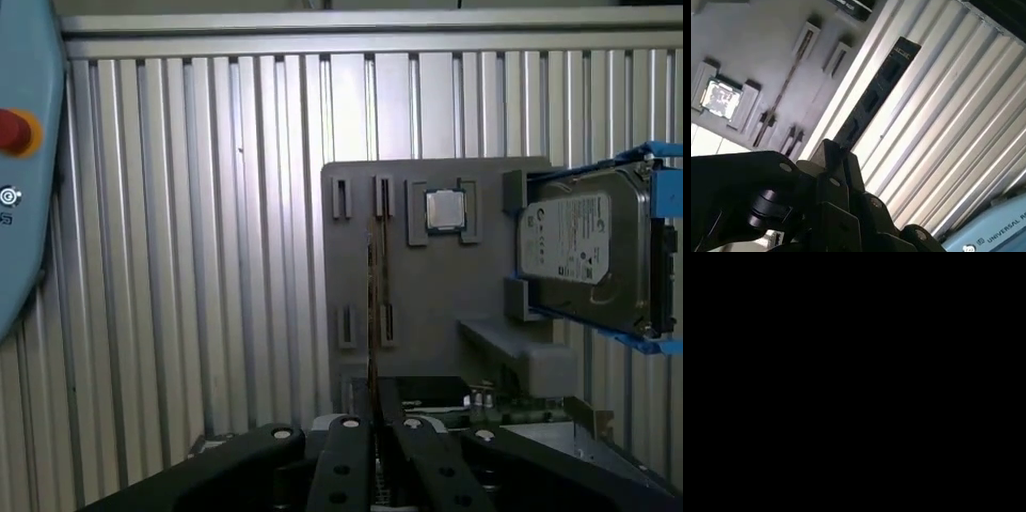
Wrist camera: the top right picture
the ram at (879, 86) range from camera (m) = 0.139
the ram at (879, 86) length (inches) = 2.1
